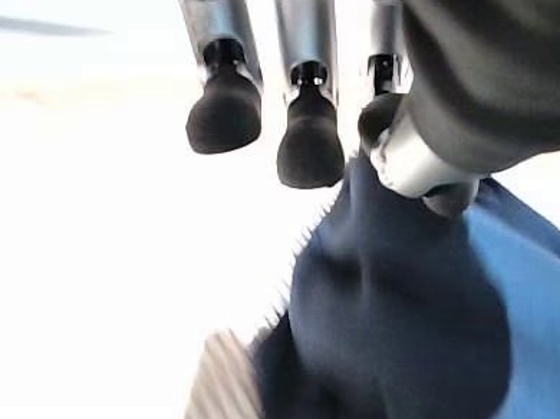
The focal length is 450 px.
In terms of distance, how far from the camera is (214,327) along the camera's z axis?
189 millimetres

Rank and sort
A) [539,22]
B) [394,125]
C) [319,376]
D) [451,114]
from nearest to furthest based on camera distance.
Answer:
1. [539,22]
2. [451,114]
3. [394,125]
4. [319,376]

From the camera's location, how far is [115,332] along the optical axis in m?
0.196

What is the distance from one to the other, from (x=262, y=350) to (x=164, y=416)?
43 millimetres

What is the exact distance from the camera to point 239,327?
0.186m

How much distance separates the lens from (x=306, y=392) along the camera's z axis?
0.480ft

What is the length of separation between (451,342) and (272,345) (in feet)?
0.205

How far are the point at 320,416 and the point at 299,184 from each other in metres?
0.075

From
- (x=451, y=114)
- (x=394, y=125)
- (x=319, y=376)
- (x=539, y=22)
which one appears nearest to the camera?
(x=539, y=22)

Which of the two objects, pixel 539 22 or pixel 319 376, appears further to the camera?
pixel 319 376

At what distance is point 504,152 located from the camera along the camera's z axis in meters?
0.074

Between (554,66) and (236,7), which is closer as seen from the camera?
(554,66)

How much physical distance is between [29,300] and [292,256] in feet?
0.377

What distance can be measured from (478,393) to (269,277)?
0.344 ft

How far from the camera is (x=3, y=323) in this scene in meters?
0.200

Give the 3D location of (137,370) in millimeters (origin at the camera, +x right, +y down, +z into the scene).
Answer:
(-55, 63, 183)

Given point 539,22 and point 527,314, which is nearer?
point 539,22

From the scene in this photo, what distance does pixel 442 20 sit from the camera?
5.9 cm

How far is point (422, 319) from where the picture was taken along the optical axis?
134 millimetres

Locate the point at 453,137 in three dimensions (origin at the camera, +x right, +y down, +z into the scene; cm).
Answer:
(3.1, -1.3, 7.8)

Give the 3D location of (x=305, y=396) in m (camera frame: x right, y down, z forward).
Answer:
(0.008, 0.061, 0.146)

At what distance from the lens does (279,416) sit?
0.148 m

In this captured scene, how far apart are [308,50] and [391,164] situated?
1.60 inches
